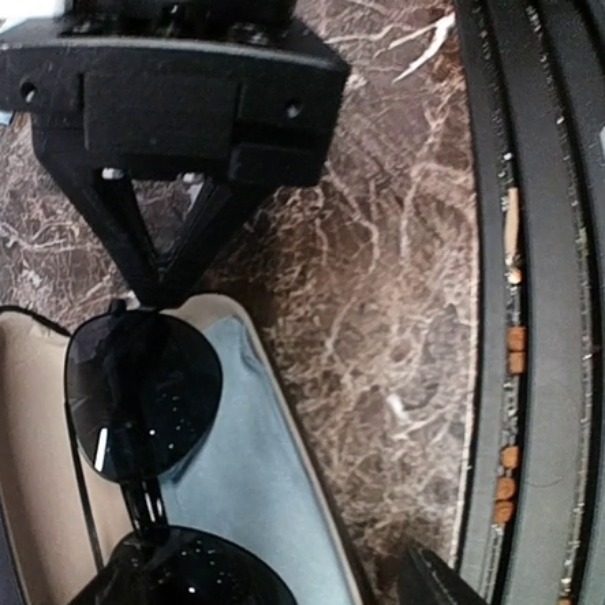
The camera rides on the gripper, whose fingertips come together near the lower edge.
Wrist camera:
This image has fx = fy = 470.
From the fingertips, how far forward (along the gripper axis) is the light-blue cloth @ (245,490)? Tell me briefly. -> 2.0 in more.
Relative to my fingertips, how far to the side is the light-blue cloth @ (245,490)? Tell me briefly. -> From here, 0.3 in left.
